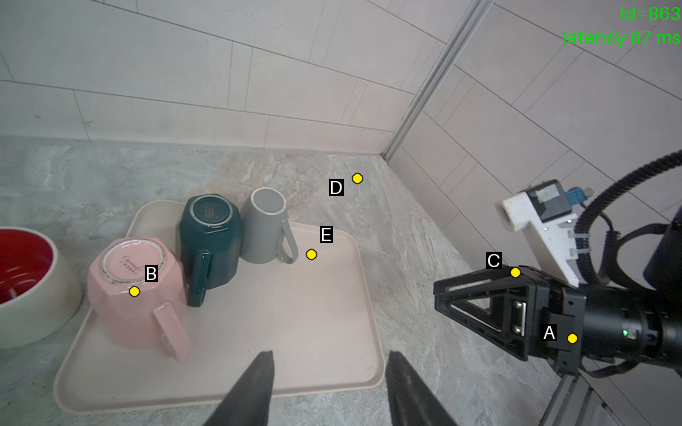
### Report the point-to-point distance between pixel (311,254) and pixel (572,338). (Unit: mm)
Around 352 mm

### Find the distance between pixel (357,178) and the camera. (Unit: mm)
Around 684 mm

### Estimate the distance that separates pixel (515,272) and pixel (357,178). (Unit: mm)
Around 493 mm

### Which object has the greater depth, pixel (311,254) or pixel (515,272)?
Pixel (311,254)

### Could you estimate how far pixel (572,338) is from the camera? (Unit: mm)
Around 183 mm

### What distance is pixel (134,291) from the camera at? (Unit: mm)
Around 212 mm

